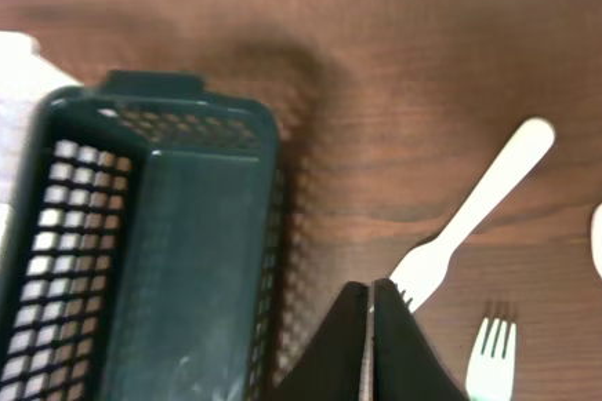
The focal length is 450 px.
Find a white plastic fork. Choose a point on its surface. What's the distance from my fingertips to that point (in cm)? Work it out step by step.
Where the fingertips would meet: at (366, 315), depth ≈ 9.5 cm
White plastic fork: at (492, 358), depth ≈ 26.3 cm
Ahead = object depth - fingertip depth = 26.3 - 9.5 = 16.8 cm
Right of the fingertips ≈ 7.4 cm
Down from the fingertips ≈ 8.8 cm
Distance = sqrt(ahead^2 + right^2 + down^2) = sqrt(16.8^2 + 7.4^2 + 8.8^2) = 20.4 cm
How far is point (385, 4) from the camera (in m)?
0.318
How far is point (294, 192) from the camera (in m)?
0.296
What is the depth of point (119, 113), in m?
0.240
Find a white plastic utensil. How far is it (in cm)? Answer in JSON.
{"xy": [419, 274], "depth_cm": 27.6}
